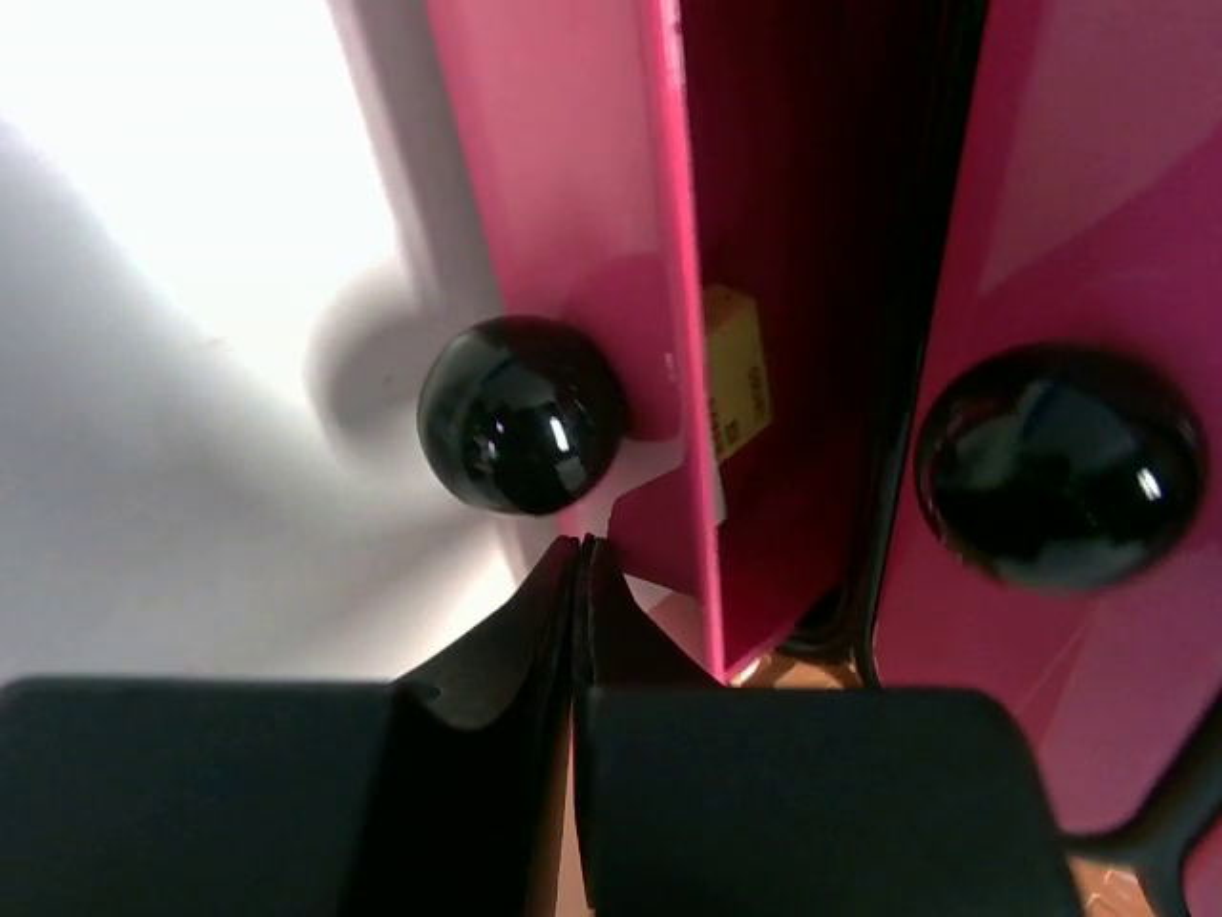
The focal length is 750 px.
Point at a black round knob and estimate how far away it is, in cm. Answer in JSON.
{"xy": [520, 415], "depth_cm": 10.3}
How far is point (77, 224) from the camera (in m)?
0.093
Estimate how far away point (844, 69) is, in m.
0.139
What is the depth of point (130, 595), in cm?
11.9
